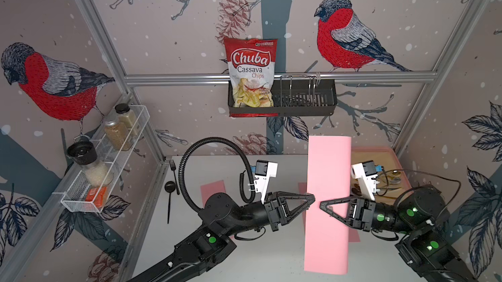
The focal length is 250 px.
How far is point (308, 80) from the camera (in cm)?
93.3
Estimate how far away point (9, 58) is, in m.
0.56
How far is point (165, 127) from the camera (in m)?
1.15
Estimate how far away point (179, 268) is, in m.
0.47
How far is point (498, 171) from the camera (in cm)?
72.4
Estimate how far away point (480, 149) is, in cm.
78.0
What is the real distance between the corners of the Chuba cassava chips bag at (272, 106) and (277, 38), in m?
0.23
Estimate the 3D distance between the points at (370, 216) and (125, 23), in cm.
95.4
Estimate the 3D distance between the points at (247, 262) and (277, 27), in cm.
84.8
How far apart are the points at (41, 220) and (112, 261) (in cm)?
36.6
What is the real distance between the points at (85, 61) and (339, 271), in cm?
96.8
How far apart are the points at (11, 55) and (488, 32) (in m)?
1.27
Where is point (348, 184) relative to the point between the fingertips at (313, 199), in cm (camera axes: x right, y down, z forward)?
7.4, -3.2, -0.5
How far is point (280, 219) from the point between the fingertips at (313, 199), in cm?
8.4
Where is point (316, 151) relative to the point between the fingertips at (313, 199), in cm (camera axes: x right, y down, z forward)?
0.7, -10.4, 0.2
